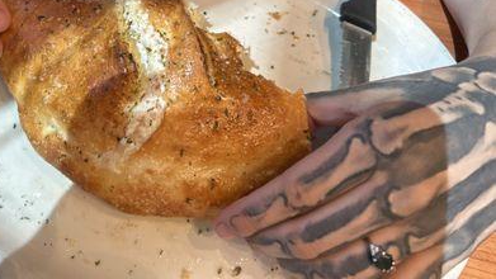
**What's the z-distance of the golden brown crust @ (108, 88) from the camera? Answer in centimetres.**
51.3 cm

